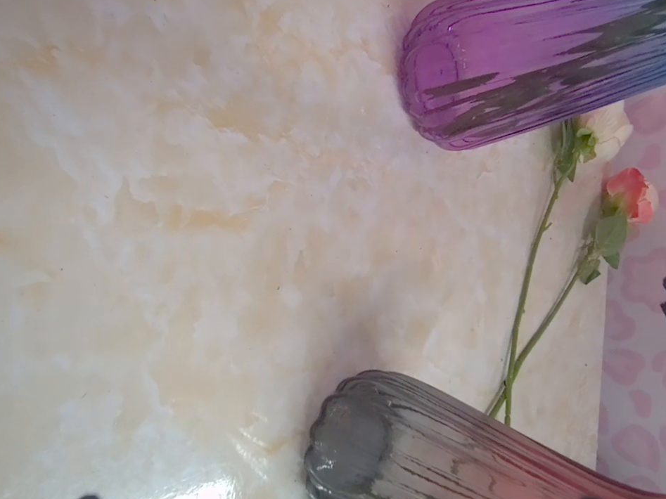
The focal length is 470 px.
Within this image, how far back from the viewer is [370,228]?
0.338 metres

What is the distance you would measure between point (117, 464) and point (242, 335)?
8.3cm

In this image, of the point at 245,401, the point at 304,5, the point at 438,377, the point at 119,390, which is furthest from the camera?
the point at 438,377

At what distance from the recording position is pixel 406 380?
30.4cm

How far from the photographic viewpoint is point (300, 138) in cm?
29.2

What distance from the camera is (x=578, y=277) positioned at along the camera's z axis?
61.6cm

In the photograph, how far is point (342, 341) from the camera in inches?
12.66

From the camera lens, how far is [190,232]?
244 mm

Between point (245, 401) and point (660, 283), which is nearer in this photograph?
point (245, 401)

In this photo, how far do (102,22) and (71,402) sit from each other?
0.158 m

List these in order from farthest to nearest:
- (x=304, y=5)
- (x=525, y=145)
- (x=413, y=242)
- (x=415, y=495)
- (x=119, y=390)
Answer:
1. (x=525, y=145)
2. (x=413, y=242)
3. (x=304, y=5)
4. (x=415, y=495)
5. (x=119, y=390)

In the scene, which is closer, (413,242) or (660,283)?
(413,242)

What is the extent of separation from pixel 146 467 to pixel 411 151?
0.266 meters

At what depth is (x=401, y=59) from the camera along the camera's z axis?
0.354 meters

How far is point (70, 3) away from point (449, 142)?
258 millimetres

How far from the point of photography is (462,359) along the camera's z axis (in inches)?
16.79

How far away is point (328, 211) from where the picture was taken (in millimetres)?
310

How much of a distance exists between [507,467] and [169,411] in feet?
0.560

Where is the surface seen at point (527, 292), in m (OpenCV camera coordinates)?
(0.213, 0.044, 0.516)

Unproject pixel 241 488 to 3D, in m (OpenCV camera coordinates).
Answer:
(-0.052, 0.128, 0.269)

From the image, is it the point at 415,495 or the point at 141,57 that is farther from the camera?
the point at 415,495

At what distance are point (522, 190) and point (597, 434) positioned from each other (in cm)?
47.6

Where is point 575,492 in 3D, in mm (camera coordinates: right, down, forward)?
(111, 104, 215)
